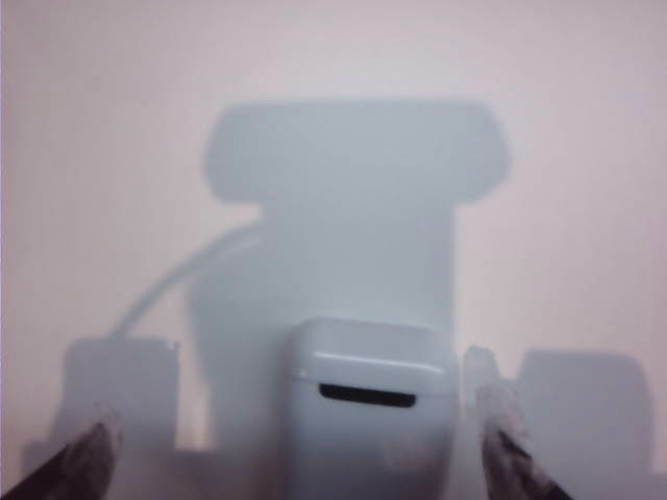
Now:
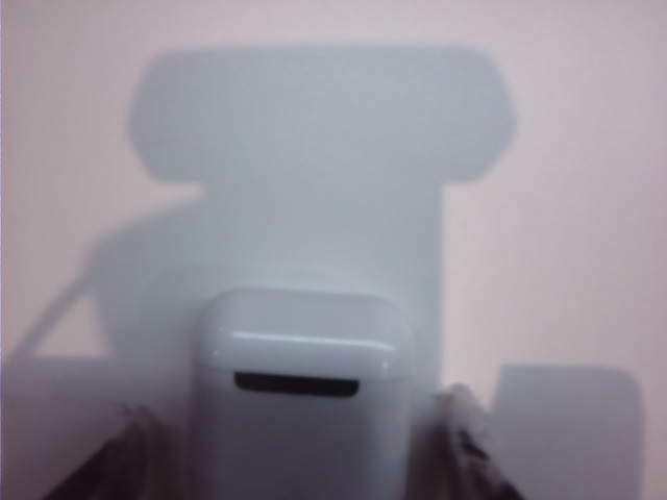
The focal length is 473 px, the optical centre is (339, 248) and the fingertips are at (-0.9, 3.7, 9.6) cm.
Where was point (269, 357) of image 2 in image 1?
[346, 373]
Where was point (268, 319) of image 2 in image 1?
[344, 343]
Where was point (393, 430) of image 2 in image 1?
[444, 435]
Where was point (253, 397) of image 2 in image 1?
[335, 404]
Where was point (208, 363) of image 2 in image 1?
[298, 376]
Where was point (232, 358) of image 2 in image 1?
[318, 373]
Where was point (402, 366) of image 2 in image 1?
[450, 384]
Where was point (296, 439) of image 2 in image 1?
[368, 439]
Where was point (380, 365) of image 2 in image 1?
[432, 382]
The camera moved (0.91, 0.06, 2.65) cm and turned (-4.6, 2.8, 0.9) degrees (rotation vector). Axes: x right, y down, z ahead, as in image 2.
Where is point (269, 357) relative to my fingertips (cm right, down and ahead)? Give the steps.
Match in image 1: (346, 373)
Lens distortion: small
Without the rotation = (346, 373) rotated by (4.6, -2.8, -0.9) degrees = (325, 333)
Shift in x = 325 − 269 = 56 px
Pixels from centre = 325 − 339 = -14 px
Depth = (focal length × move right − pixels from centre × move ahead) ÷ shift = (473 × 0.91 − (-14) × 2.65) ÷ 56 = (430.43 − (-37.1)) ÷ 56 = 467.53 ÷ 56 = 8.3 cm
Right of the camera = (x − centre x) × depth ÷ focal length = (269 − 339) × 8.3 ÷ 473 = -1.2 cm
Down from the camera = (y − centre y) × depth ÷ focal length = (357 − 248) × 8.3 ÷ 473 = 1.9 cm
From the fingertips = (right, down, depth) − fingertips = (-1.2, 1.9, 8.3) − (-0.9, 3.7, 9.6) = (-0.3, -1.8, -1.3) cm
Between the fingers? no
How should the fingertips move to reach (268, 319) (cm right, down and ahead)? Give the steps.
Match in image 1: (344, 343)
Lens distortion: small
Without the rotation = (344, 343) rotated by (4.6, -2.8, -0.9) degrees = (322, 304)
Shift in x = 322 − 268 = 54 px
Pixels from centre = 322 − 339 = -17 px
Depth = (focal length × move right − pixels from centre × move ahead) ÷ shift = (473 × 0.91 − (-17) × 2.65) ÷ 54 = (430.43 − (-45.05)) ÷ 54 = 475.48 ÷ 54 = 8.8 cm
Right of the camera = (x − centre x) × depth ÷ focal length = (268 − 339) × 8.8 ÷ 473 = -1.3 cm
Down from the camera = (y − centre y) × depth ÷ focal length = (319 − 248) × 8.8 ÷ 473 = 1.3 cm
From the fingertips = (right, down, depth) − fingertips = (-1.3, 1.3, 8.8) − (-0.9, 3.7, 9.6) = (-0.4, -2.4, -0.8) cm
Between the fingers? no
